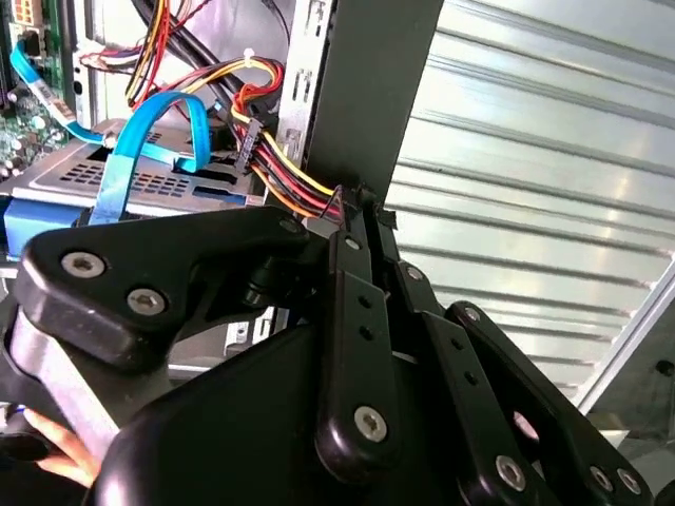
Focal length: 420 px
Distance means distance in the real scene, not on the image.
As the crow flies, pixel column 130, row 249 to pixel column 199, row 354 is 0.167 meters.
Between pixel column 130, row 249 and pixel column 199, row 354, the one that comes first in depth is pixel column 130, row 249.
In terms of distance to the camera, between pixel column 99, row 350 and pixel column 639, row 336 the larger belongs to pixel column 639, row 336.
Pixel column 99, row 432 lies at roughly 0.062 meters from the camera.
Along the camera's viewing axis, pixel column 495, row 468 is 0.067 meters out.
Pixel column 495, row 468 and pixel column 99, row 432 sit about 0.062 meters from each other.
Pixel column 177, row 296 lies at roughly 0.073 meters from the camera.
